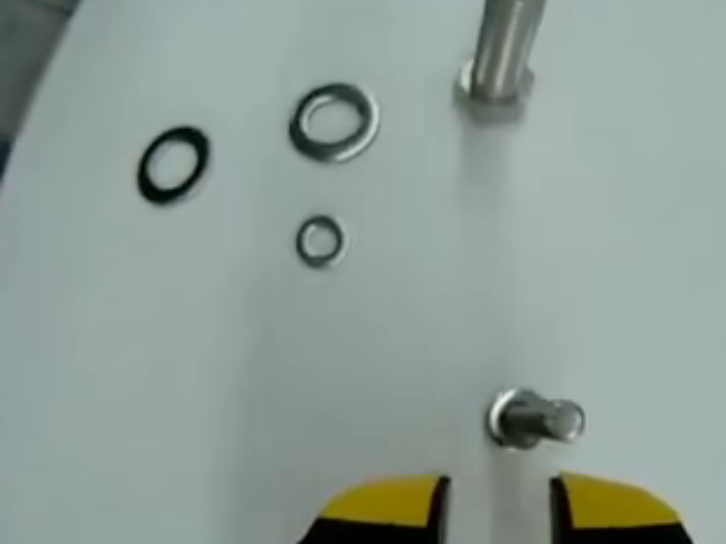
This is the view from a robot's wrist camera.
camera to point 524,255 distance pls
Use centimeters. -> 16.4 centimeters
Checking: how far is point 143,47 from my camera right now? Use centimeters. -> 21.4 centimeters
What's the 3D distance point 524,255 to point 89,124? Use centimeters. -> 20.2 centimeters
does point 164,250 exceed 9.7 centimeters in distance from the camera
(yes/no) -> yes
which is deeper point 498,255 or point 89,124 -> point 89,124
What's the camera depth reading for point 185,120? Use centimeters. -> 19.6 centimeters
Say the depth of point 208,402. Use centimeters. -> 16.1 centimeters
